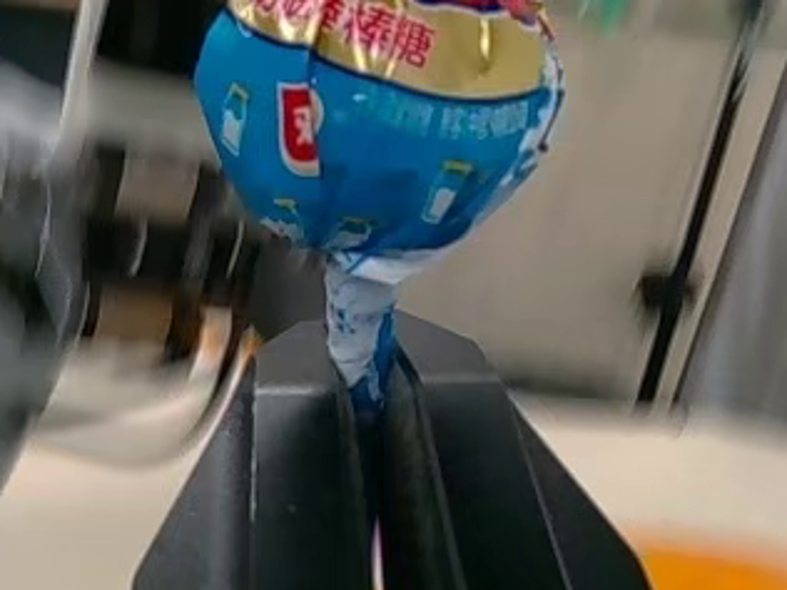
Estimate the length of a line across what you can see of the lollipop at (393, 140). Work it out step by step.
Actual size ≈ 2.9 cm
Edge pixels: (254, 220), (557, 48)
Apparent size = √((557 − 254)² + (220 − 48)²) = 348 px
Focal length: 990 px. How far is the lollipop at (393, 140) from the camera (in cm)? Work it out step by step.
Distance = focal length × actual size / apparent size = 990 × 2.9 / 348 = 8.2 cm
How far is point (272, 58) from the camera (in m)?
0.080
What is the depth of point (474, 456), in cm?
7.4
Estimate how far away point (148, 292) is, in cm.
28.1
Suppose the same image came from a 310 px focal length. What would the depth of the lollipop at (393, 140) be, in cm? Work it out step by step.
Distance = focal length × actual size / apparent size = 310 × 2.9 / 348 = 2.6 cm
